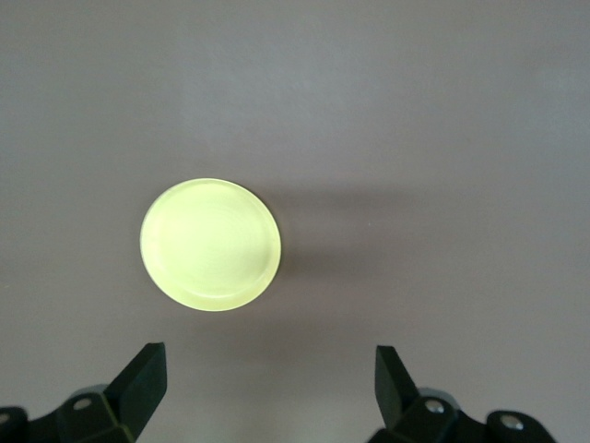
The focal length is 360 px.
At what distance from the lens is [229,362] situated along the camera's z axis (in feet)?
1.756

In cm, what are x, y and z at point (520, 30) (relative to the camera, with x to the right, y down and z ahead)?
(27.4, -23.6, 43.5)

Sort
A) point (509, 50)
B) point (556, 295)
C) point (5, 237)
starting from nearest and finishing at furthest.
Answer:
point (509, 50) < point (5, 237) < point (556, 295)

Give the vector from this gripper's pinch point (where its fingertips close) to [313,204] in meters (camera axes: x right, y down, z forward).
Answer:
(0.033, -0.085, 0.318)

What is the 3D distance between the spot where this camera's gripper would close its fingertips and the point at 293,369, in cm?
40.9

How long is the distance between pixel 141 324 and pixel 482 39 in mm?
597

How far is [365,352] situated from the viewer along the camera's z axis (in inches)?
21.01

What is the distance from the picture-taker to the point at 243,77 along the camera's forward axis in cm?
44.3

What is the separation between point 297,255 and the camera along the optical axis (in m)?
0.498

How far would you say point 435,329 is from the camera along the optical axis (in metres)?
0.526

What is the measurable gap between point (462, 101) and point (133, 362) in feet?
1.540

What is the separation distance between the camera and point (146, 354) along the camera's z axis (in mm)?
136

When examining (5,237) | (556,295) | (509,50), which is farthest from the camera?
(556,295)

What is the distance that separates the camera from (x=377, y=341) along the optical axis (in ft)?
1.739

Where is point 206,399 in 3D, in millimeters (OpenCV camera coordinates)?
(-140, 273, 549)

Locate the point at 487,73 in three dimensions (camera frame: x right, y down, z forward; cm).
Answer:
(23.9, -18.8, 44.6)

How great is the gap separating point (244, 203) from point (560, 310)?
1.594 ft

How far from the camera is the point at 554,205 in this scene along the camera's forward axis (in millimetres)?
486

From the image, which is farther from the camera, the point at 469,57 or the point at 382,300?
the point at 382,300

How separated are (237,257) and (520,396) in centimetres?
49.1

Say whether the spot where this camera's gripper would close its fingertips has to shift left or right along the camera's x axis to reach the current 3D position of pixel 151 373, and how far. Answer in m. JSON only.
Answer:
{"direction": "left", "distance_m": 0.045}

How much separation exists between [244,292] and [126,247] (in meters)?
0.174

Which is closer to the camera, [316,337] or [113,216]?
[113,216]

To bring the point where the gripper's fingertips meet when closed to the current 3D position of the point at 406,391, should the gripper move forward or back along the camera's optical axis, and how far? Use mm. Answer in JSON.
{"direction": "back", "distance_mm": 50}

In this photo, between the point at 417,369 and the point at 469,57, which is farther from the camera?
the point at 417,369

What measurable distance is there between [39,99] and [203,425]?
52.2 centimetres

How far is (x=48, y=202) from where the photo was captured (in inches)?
18.70
